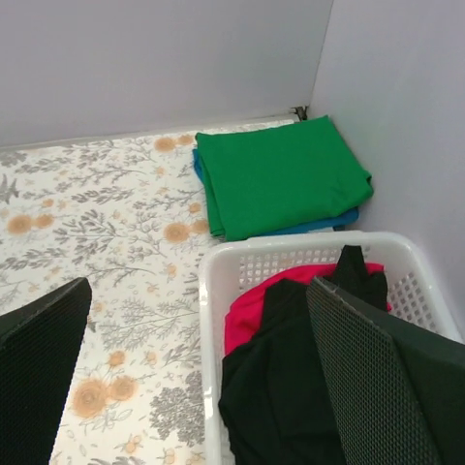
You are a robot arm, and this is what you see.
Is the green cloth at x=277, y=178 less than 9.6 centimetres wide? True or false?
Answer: false
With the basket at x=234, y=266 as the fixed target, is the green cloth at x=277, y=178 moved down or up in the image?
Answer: down
